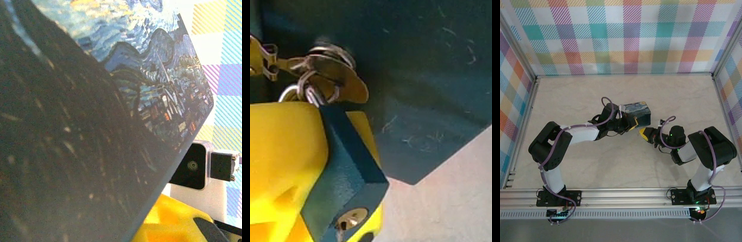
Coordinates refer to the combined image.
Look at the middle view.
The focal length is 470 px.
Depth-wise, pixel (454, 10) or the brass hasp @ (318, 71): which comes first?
pixel (454, 10)
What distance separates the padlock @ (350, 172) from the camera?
9.7 cm
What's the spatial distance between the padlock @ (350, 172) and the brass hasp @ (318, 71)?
2.7 cm
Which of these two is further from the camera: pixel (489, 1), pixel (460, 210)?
pixel (460, 210)
